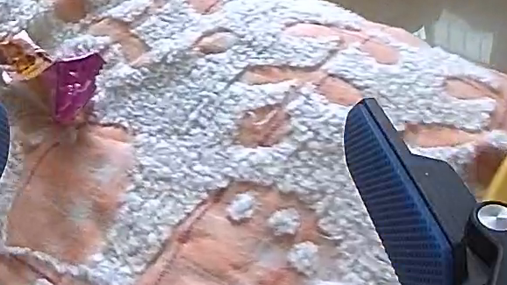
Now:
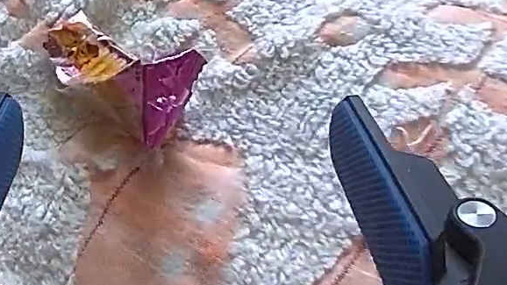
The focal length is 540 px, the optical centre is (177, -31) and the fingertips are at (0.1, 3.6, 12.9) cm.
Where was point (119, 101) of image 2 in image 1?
[45, 94]
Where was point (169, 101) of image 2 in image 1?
[74, 87]
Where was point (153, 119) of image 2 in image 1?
[62, 101]
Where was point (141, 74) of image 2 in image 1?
[57, 69]
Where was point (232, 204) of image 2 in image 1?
[124, 168]
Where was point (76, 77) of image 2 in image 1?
[16, 78]
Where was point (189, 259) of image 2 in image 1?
[90, 207]
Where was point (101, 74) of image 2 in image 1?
[32, 74]
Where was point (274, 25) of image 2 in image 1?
[165, 39]
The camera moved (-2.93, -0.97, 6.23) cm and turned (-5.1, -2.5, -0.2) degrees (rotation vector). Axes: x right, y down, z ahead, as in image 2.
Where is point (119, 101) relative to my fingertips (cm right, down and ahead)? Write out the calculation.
Match in image 1: (45, 94)
Lens distortion: small
Without the rotation = (45, 94) rotated by (5.1, 2.5, 0.2) degrees = (71, 43)
Disparity in y = 43 - 101 = -58 px
Pixels from centre = 43 - (-31) = 74 px
Depth = (focal length * move down - pixels from centre * move ahead) / disparity = (540 * (-0.97) - 74 * 6.23) / (-58) = (-523.8 - 461.02) / (-58) = -984.82 / (-58) = 17.0 cm
Right of the camera: about -1.9 cm
Down from the camera: about 4.3 cm
Offset = (right, down, depth) - fingertips = (-1.9, 4.3, 17.0) - (0.1, 3.6, 12.9) = (-2.0, 0.7, 4.1) cm
Between the fingers? no
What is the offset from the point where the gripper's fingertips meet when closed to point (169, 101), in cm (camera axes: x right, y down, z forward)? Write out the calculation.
Match in image 1: (74, 87)
Lens distortion: small
Without the rotation = (74, 87) rotated by (5.1, 2.5, 0.2) degrees = (99, 36)
Disparity in x = 99 - 169 = -70 px
Pixels from centre = 99 - 177 = -78 px
Depth = (focal length * move right - pixels from centre * move ahead) / disparity = (540 * (-2.93) - (-78) * 6.23) / (-70) = (-1582.2 - (-485.94)) / (-70) = -1096.26 / (-70) = 15.7 cm
Right of the camera = (x - centre x) * depth / focal length = (169 - 177) * 15.7 / 540 = -0.2 cm
Down from the camera = (y - centre y) * depth / focal length = (101 - (-31)) * 15.7 / 540 = 3.8 cm
Offset = (right, down, depth) - fingertips = (-0.2, 3.8, 15.7) - (0.1, 3.6, 12.9) = (-0.3, 0.2, 2.8) cm
Between the fingers? no
